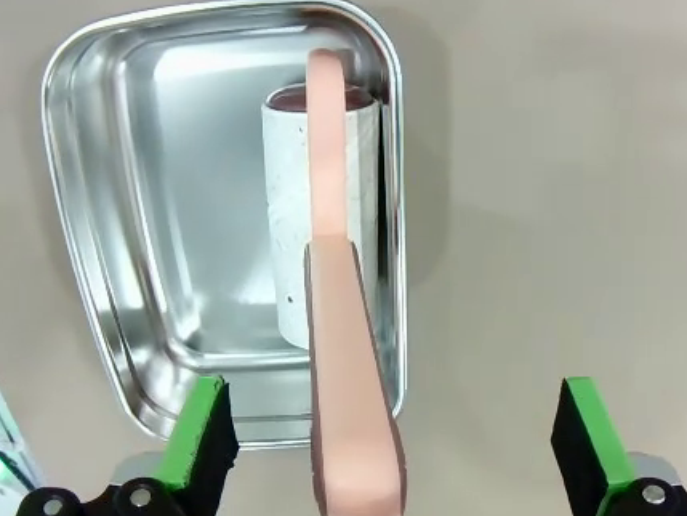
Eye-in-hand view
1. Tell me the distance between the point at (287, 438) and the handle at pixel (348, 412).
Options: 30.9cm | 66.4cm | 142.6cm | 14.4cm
14.4cm
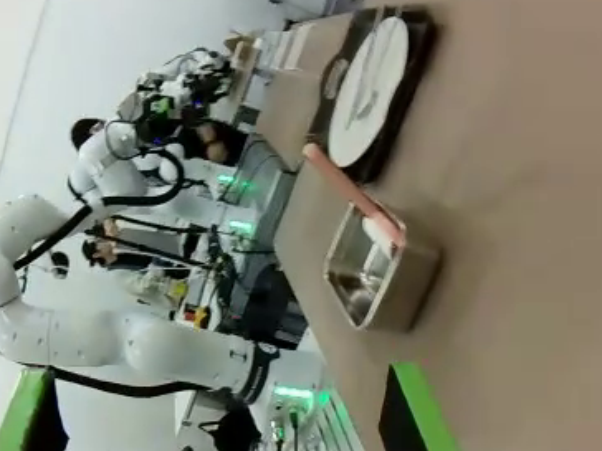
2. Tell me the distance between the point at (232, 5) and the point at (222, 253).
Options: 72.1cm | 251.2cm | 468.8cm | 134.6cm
251.2cm
